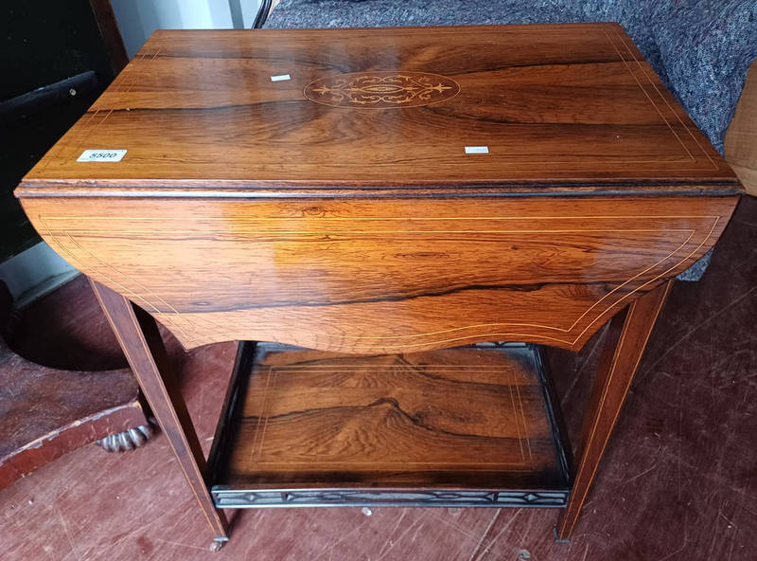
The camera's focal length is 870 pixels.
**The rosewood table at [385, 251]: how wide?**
23.2 inches

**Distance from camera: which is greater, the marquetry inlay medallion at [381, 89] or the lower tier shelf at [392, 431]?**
the lower tier shelf

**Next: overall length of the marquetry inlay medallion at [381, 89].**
5.9 inches

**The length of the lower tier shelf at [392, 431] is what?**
16.0 inches

